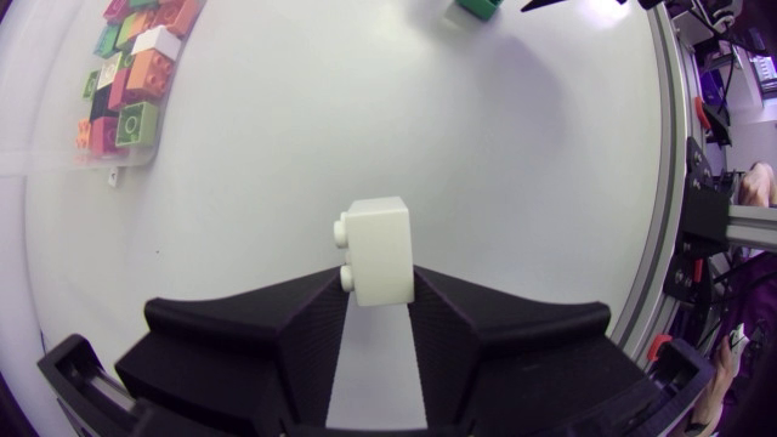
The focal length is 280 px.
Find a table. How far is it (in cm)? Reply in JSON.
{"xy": [522, 196], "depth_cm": 16.8}
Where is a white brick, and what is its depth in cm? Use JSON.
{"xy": [379, 254], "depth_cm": 9.5}
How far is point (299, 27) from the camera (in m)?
0.164
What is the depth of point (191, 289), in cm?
16.8
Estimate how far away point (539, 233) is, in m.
0.169
